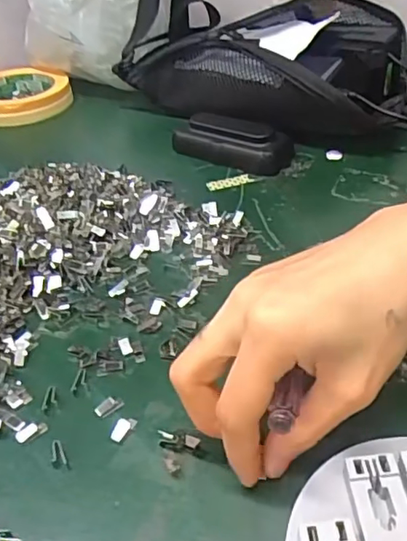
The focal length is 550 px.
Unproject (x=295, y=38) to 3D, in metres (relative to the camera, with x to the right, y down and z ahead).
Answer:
(0.090, -0.228, 0.525)

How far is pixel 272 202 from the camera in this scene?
1.375 ft

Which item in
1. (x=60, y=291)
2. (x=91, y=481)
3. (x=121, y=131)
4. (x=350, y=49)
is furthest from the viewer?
(x=121, y=131)

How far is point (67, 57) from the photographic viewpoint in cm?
59.3

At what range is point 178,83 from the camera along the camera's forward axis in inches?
21.17

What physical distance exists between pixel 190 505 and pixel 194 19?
51.0 cm

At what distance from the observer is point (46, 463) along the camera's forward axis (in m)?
0.27

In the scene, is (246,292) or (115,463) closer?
(246,292)

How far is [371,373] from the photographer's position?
0.22 metres

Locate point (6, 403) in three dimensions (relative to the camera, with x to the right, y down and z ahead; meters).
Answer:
(-0.100, 0.068, 0.297)

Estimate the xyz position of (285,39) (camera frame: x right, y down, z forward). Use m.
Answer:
(0.081, -0.228, 0.530)

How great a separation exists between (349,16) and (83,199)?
0.984 ft

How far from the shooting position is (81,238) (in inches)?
15.24

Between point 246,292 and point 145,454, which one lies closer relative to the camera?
point 246,292

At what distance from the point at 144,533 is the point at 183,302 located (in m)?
0.14

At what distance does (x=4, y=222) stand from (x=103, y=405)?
0.17 m

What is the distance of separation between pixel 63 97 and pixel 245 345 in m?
0.47

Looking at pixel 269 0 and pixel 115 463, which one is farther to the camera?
pixel 269 0

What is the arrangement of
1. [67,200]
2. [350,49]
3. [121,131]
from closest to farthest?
[67,200], [350,49], [121,131]

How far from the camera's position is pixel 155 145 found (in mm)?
538

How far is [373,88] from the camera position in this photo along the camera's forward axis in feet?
1.59

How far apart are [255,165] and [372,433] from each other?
263mm

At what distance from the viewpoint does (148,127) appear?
0.56 m
